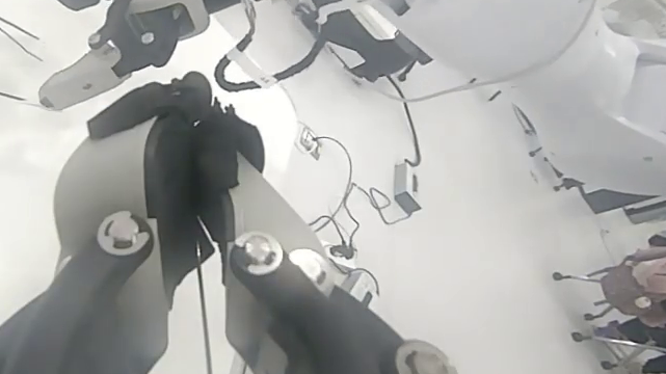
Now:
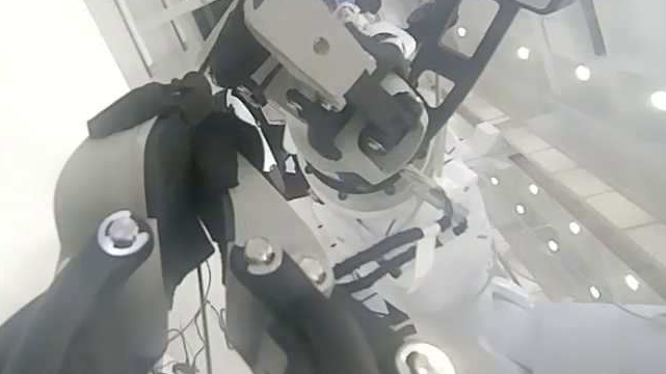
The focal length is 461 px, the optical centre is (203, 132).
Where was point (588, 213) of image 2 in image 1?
out of view
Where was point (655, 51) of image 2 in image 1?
out of view
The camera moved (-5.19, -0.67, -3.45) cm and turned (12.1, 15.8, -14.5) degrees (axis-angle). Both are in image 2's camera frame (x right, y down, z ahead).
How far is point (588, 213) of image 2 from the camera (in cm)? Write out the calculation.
Match in image 1: out of view, so can't triangulate
Estimated depth ≈ 549.4 cm
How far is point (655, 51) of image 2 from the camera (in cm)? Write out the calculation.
Match in image 1: out of view, so can't triangulate
Estimated depth ≈ 456.9 cm
